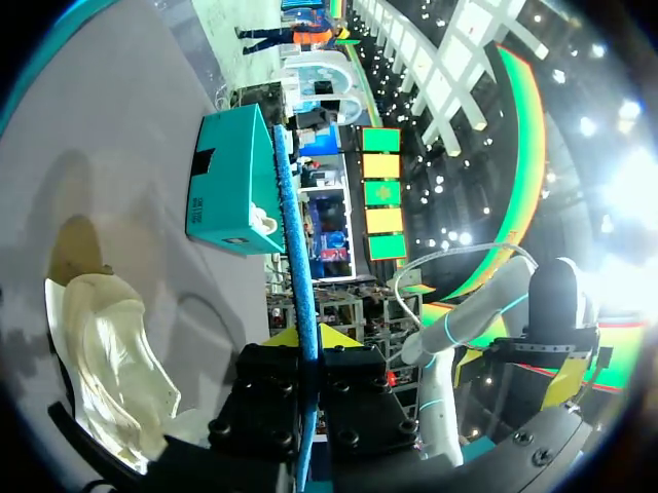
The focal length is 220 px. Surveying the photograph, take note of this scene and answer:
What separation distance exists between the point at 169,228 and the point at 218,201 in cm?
10.8

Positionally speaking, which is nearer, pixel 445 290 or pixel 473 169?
pixel 473 169

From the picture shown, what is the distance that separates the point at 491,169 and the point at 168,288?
18.773 ft

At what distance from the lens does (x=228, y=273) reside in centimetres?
57.0

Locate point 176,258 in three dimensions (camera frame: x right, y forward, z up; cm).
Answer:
(-26.2, 32.9, -2.2)

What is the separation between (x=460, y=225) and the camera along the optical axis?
16.546 ft

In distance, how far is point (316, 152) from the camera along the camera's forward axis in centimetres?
664.5

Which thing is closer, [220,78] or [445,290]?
[220,78]

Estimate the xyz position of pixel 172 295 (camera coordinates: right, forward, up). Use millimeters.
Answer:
(-257, 303, -85)

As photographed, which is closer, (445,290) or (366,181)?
(445,290)

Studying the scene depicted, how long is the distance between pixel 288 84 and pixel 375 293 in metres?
5.187

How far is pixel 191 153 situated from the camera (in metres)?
0.375

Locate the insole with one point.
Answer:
(108, 354)

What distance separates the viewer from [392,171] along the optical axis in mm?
6960

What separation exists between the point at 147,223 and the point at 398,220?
7406mm

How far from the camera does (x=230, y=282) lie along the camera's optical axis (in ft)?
1.891

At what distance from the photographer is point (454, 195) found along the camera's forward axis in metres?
5.134

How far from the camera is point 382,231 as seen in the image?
6.975 metres
